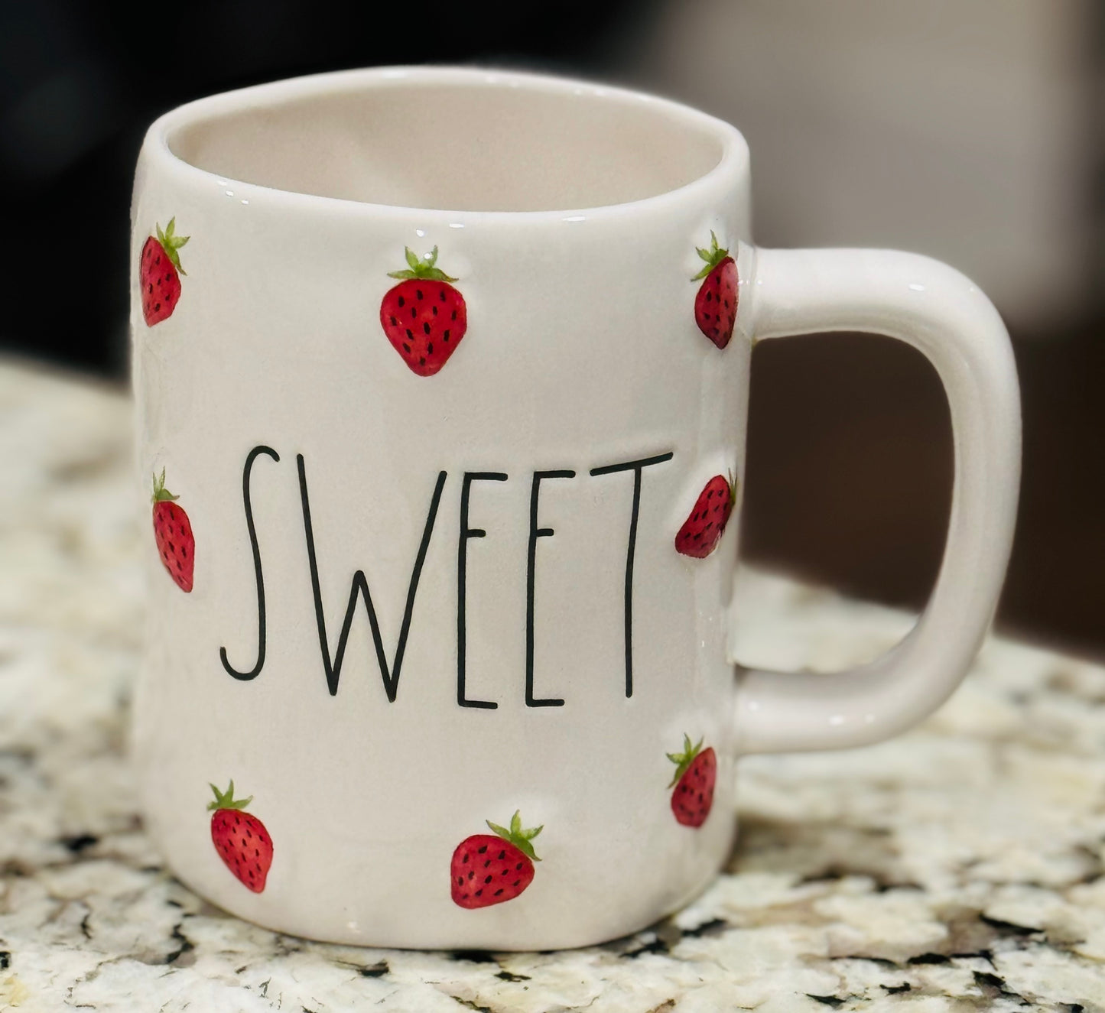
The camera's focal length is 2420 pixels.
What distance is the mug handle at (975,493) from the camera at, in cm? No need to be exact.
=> Roughly 36 centimeters.
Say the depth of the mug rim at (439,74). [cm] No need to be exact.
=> Roughly 39 centimeters.
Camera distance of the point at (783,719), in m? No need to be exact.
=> Roughly 0.38 meters.
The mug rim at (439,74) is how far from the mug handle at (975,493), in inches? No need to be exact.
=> Roughly 4 inches.
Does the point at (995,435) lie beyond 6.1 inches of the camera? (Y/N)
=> Y.
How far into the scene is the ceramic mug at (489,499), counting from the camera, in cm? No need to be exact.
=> Roughly 34 centimeters.
